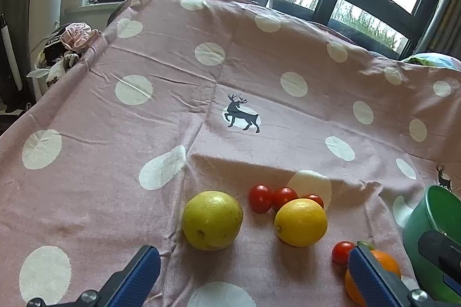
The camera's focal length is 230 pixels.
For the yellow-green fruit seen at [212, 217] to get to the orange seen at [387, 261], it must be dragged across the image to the right.
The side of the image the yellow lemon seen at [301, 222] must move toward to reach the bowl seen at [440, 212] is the right.
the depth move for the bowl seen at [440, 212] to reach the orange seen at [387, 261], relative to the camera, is closer
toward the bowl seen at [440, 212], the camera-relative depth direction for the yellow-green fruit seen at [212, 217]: farther
